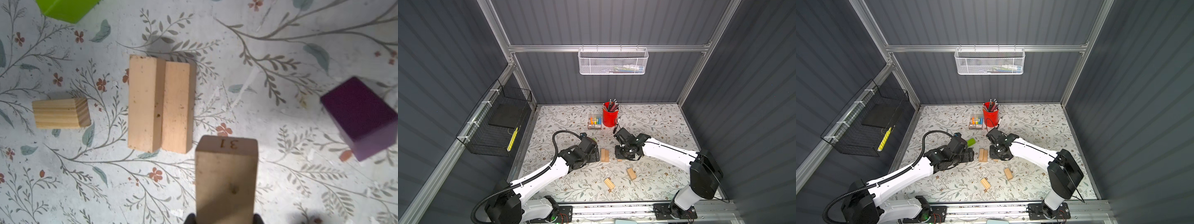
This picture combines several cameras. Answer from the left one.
1. How long is the purple brick at pixel x=360, y=117?
A: 55 millimeters
B: 103 millimeters
C: 30 millimeters
A
2. How far would I have to move to get from the pale wood brick at pixel x=225, y=179 to the purple brick at pixel x=360, y=117 in a straight line?
A: 175 millimeters
B: 480 millimeters
C: 106 millimeters
D: 290 millimeters
C
3. What's the z-distance of the purple brick at pixel x=360, y=117 from the camera?
A: 39 millimeters
B: 70 millimeters
C: 230 millimeters
D: 127 millimeters
D
